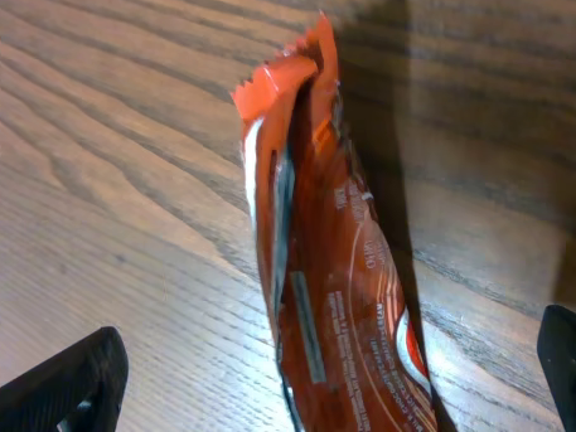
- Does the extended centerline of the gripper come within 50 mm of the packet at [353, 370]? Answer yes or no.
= yes
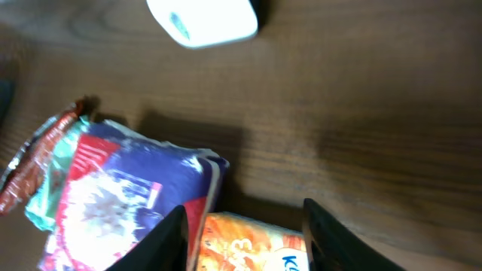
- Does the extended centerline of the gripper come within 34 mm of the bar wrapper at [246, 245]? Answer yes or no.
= no
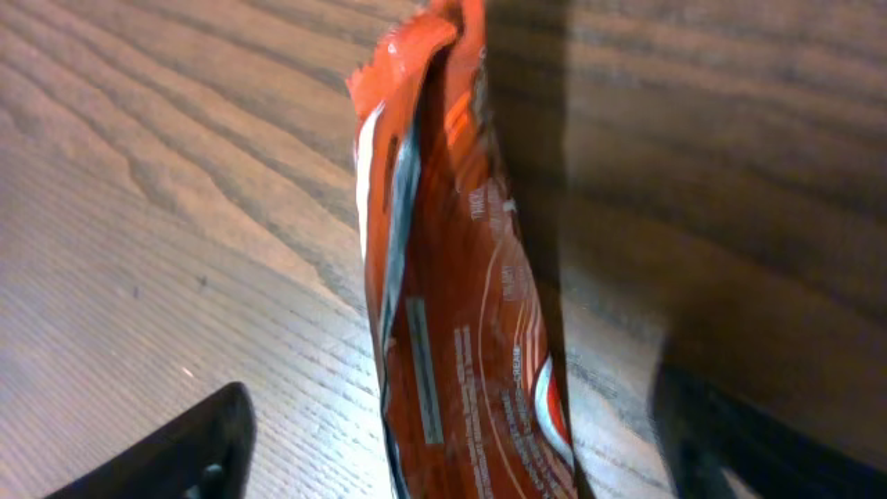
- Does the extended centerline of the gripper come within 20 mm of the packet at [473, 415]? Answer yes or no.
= yes
